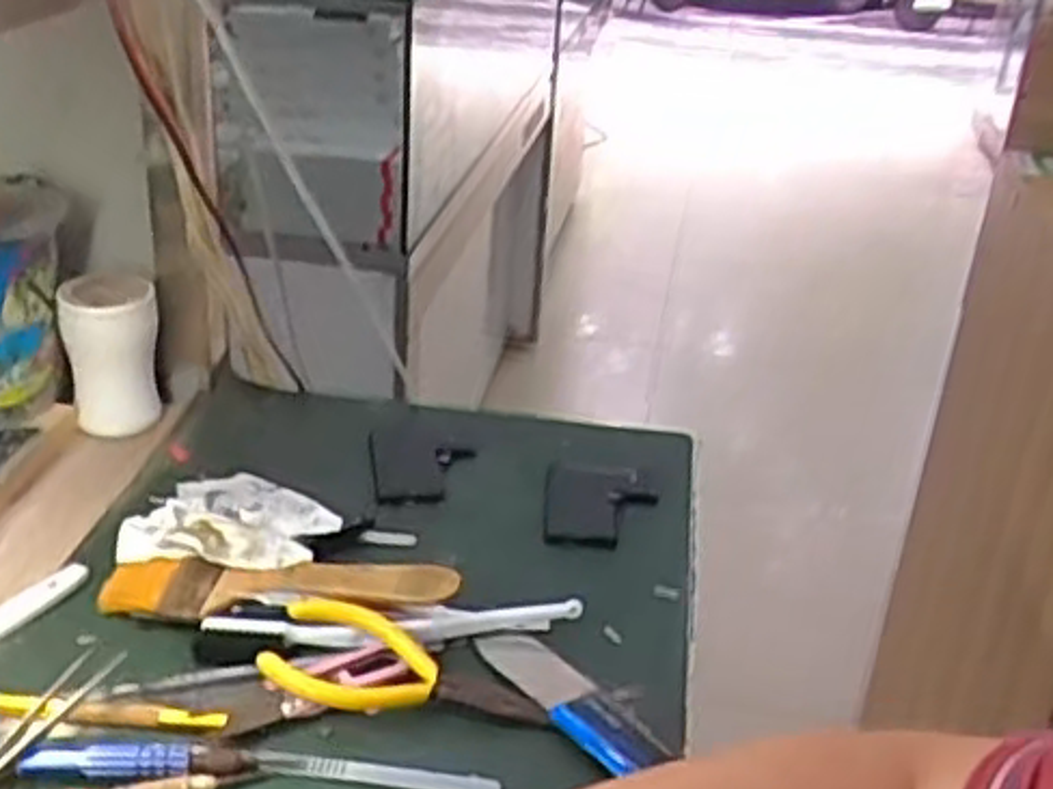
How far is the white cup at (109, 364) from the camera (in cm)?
69.5
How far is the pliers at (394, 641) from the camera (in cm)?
50.6
